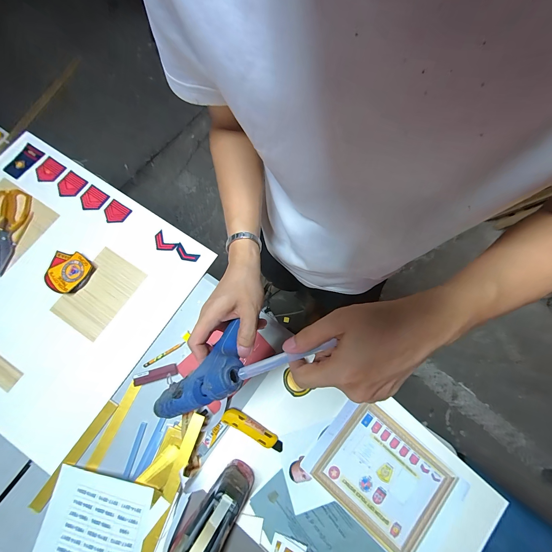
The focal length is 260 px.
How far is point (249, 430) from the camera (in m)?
0.56
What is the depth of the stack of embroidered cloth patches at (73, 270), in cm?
64.1
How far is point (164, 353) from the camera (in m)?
0.61
